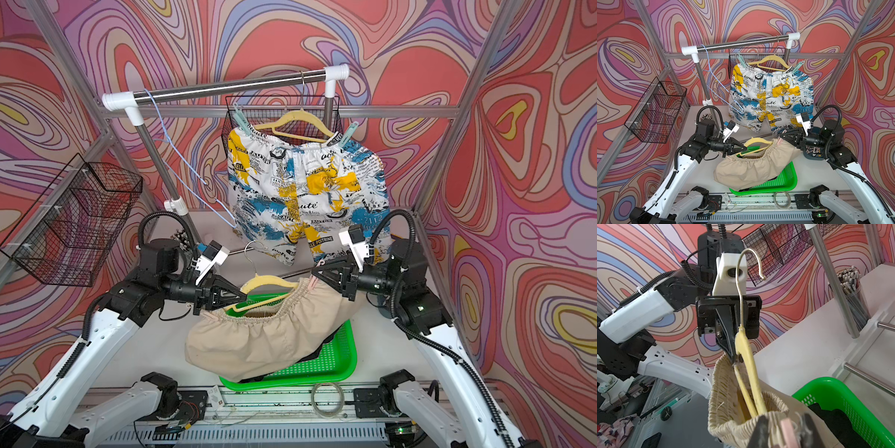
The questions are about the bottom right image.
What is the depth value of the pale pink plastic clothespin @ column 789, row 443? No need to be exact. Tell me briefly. Maybe 3 inches.
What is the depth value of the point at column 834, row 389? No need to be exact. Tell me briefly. Maybe 16 inches.
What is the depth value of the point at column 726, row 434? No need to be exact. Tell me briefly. Maybe 8 inches.
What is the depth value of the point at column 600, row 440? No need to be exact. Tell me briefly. Maybe 44 inches.
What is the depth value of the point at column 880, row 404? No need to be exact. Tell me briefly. Maybe 16 inches.
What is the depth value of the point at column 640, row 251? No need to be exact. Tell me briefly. Maybe 27 inches.
